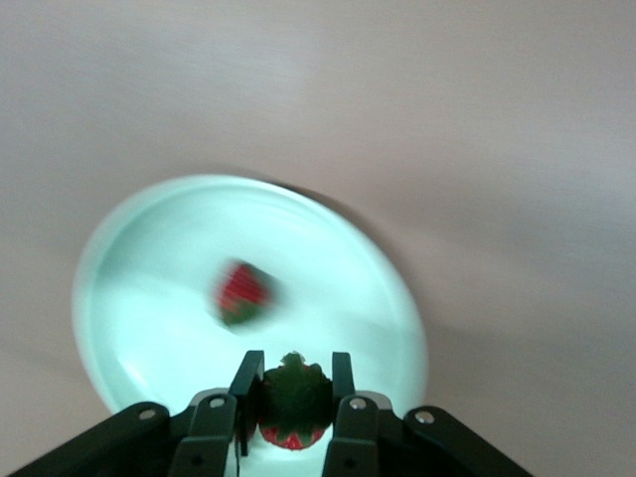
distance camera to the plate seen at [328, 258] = 21.3 cm.
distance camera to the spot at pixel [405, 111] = 19.6 cm.
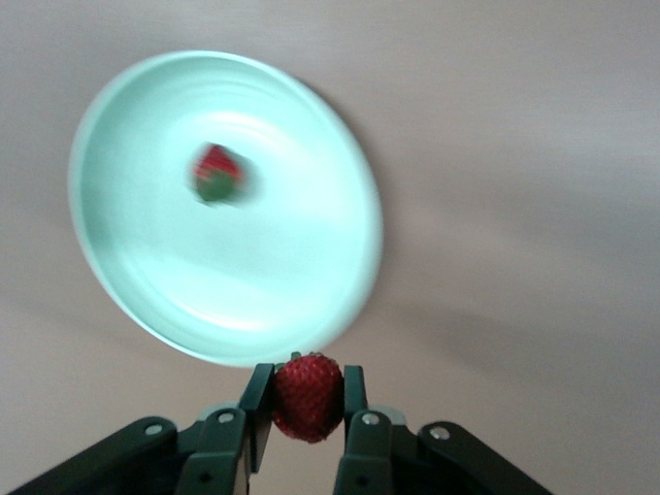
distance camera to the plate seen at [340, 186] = 23.8 cm.
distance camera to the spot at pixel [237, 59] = 21.2 cm.
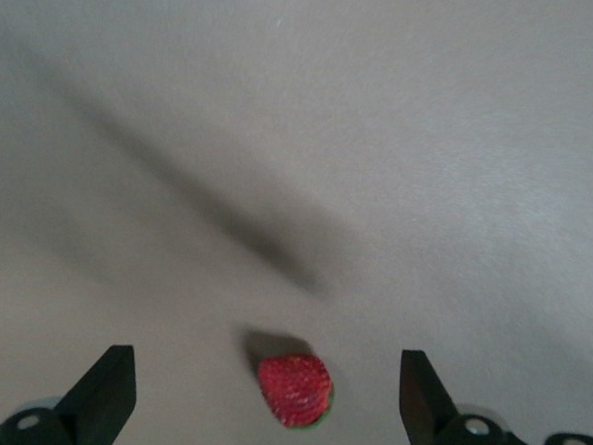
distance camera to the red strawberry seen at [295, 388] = 20.7 cm.
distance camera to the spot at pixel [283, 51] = 18.0 cm.
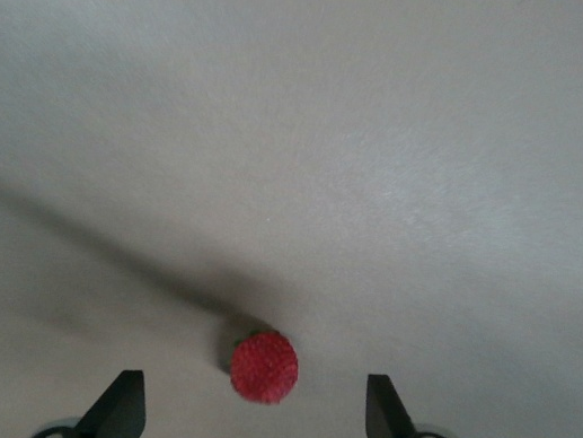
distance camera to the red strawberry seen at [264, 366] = 18.2 cm.
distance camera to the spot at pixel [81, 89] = 17.4 cm.
